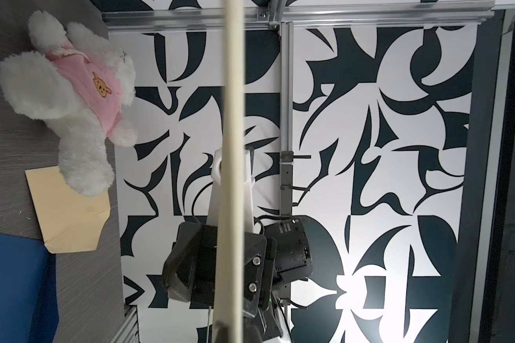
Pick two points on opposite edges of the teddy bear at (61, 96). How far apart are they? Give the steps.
Real span ≈ 23.2 cm
Edges: (4, 59), (134, 143)
Apparent span = sqrt((134 - 4)^2 + (143 - 59)^2) = 155 px
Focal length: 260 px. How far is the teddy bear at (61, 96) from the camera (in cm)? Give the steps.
Distance = focal length * real span / apparent span = 260 * 23.2 / 155 = 38.9 cm
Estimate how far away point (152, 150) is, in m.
0.741
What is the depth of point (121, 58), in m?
0.490
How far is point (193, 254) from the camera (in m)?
0.219
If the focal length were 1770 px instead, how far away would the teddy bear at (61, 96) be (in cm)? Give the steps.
Distance = focal length * real span / apparent span = 1770 * 23.2 / 155 = 264.9 cm
